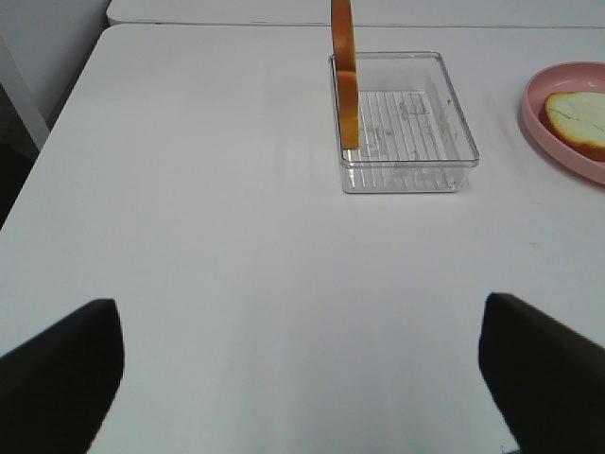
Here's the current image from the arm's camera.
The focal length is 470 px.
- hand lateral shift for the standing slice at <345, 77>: 1.9 in right
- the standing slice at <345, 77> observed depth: 17.6 in
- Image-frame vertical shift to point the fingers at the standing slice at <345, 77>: up
